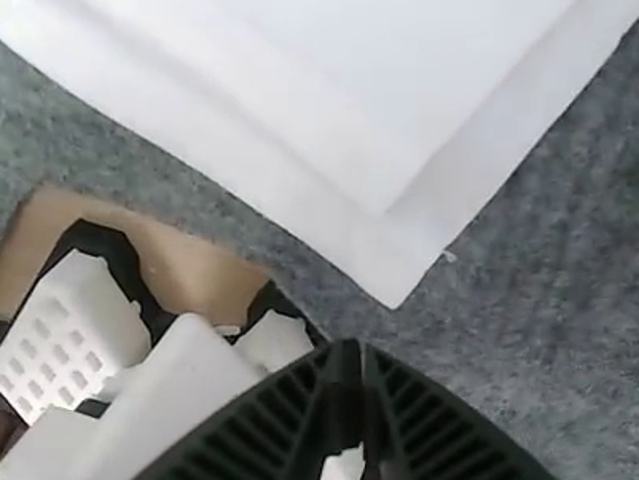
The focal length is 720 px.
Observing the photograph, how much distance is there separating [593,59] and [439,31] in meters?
0.028

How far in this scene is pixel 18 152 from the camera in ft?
0.617

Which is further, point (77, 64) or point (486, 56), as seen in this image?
point (77, 64)

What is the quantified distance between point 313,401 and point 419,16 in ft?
0.232

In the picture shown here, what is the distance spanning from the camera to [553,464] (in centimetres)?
18.2

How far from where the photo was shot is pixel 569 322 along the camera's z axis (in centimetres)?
15.6

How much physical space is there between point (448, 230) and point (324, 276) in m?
0.033

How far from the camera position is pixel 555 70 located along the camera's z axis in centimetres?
12.5

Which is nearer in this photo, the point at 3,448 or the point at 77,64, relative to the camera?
the point at 77,64

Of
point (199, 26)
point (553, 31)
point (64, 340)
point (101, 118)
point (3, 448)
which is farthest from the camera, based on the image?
point (3, 448)

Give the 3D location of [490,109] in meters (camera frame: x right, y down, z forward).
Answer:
(0.032, -0.025, 0.134)

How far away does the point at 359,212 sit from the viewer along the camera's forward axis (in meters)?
0.154

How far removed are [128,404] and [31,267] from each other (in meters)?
0.071

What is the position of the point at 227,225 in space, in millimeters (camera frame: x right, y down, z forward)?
(-22, -3, 173)

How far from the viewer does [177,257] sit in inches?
7.66

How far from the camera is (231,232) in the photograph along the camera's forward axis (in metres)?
0.173

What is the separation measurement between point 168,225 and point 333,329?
5.0 cm

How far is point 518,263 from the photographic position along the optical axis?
0.152 meters

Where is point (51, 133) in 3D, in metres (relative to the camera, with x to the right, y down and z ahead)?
(-0.063, -0.025, 0.180)

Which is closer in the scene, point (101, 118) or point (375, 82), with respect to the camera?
point (375, 82)

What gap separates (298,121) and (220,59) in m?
0.020

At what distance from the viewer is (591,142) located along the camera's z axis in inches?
5.17

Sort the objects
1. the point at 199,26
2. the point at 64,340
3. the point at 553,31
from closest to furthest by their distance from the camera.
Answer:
the point at 553,31 → the point at 199,26 → the point at 64,340
